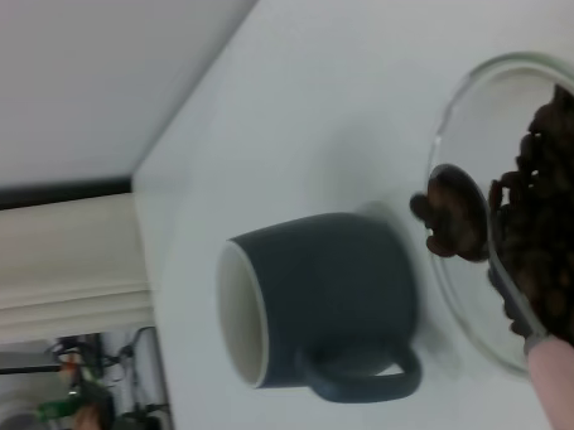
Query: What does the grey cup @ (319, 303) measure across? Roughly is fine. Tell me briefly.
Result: It's about 111 mm across.
